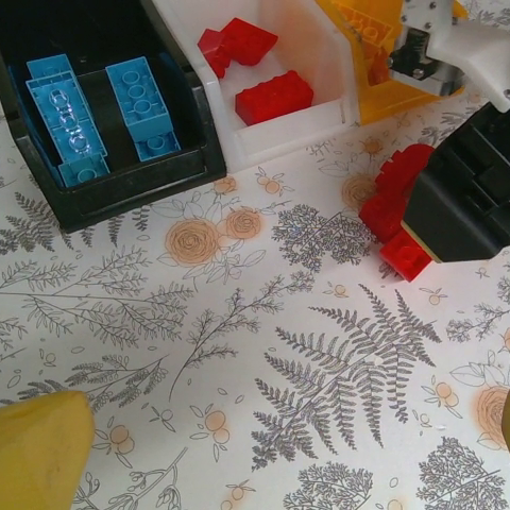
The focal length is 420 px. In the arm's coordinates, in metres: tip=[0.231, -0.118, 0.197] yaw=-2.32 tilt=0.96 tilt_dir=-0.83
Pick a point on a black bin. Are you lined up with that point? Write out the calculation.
Black bin: pixel (138, 191)
Where the gripper would land if it went straight down: (260, 454)
Error right in the picture ≈ -0.092 m
Error up in the picture ≈ 0.163 m
Picture right, in the arm's axes = (cos(yaw), sin(yaw)) = (cos(-2.32), sin(-2.32)) = (-0.681, -0.732)
Picture up, in the arm's axes = (-sin(yaw), cos(yaw)) = (0.732, -0.681)
Move = error right × picture right + error up × picture up = -0.092 × (-0.681, -0.732) + 0.163 × (0.732, -0.681) = (0.182, -0.044) m
Goal = tip + move = (0.231, -0.118) + (0.182, -0.044) = (0.413, -0.162) m
Length of the move = √(0.182² + (-0.044)²) = 0.187 m
Lined up (within 0.02 m)? 0.187 ≥ 0.02, so no
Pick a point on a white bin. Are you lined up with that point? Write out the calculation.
White bin: pixel (296, 130)
Where the gripper would land if it went straight down: (260, 454)
Error right in the picture ≈ 0.020 m
Error up in the picture ≈ 0.227 m
Picture right, in the arm's axes = (cos(yaw), sin(yaw)) = (cos(-2.32), sin(-2.32)) = (-0.681, -0.732)
Picture up, in the arm's axes = (-sin(yaw), cos(yaw)) = (0.732, -0.681)
Move = error right × picture right + error up × picture up = 0.020 × (-0.681, -0.732) + 0.227 × (0.732, -0.681) = (0.153, -0.169) m
Goal = tip + move = (0.231, -0.118) + (0.153, -0.169) = (0.384, -0.287) m
Length of the move = √(0.153² + (-0.169)²) = 0.228 m
Lined up (within 0.02 m)? 0.228 ≥ 0.02, so no
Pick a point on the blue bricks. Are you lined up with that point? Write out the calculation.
Blue bricks: pixel (139, 101)
Where the gripper would land if it went straight down: (260, 454)
Error right in the picture ≈ -0.098 m
Error up in the picture ≈ 0.231 m
Picture right, in the arm's axes = (cos(yaw), sin(yaw)) = (cos(-2.32), sin(-2.32)) = (-0.681, -0.732)
Picture up, in the arm's axes = (-sin(yaw), cos(yaw)) = (0.732, -0.681)
Move = error right × picture right + error up × picture up = -0.098 × (-0.681, -0.732) + 0.231 × (0.732, -0.681) = (0.236, -0.086) m
Goal = tip + move = (0.231, -0.118) + (0.236, -0.086) = (0.467, -0.204) m
Length of the move = √(0.236² + (-0.086)²) = 0.251 m
Lined up (within 0.02 m)? 0.251 ≥ 0.02, so no
